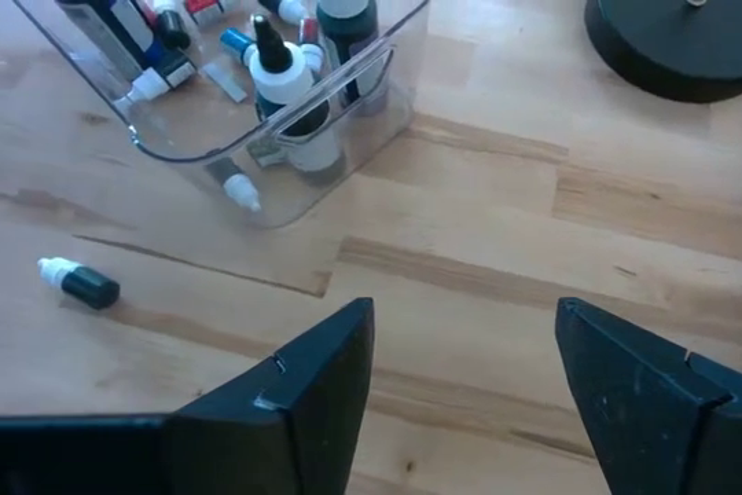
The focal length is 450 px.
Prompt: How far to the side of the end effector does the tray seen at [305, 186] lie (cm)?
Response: Something like 9.7 centimeters left.

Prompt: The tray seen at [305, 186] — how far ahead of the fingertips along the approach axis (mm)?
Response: 197 millimeters or so.

